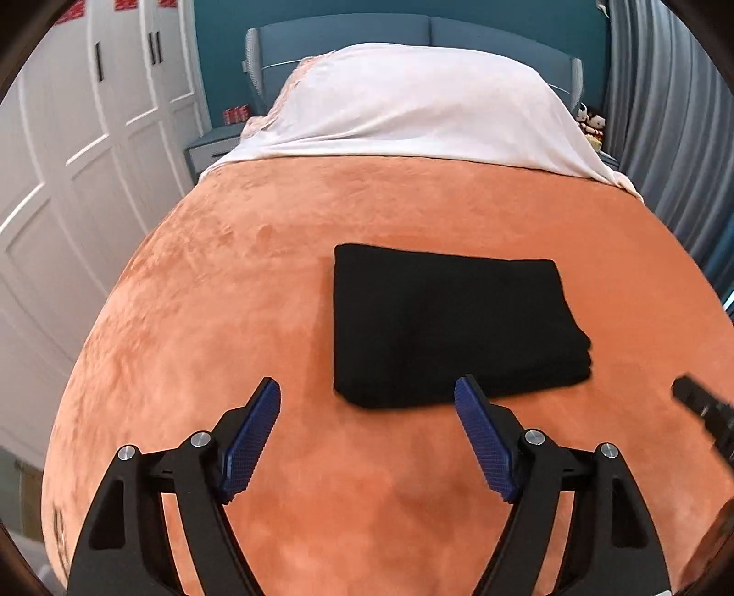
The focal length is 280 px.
distance camera to the bed seen at column 239, row 294	0.387 m.
distance camera to point column 447, row 102	0.667 m.
distance camera to point column 288, row 408	0.277 m.
distance camera to point column 201, row 122	1.309 m.
distance camera to point column 474, row 77	0.629 m.
distance camera to point column 612, row 310	0.351 m.
sensor-to-point column 416, row 483 distance	0.224 m.
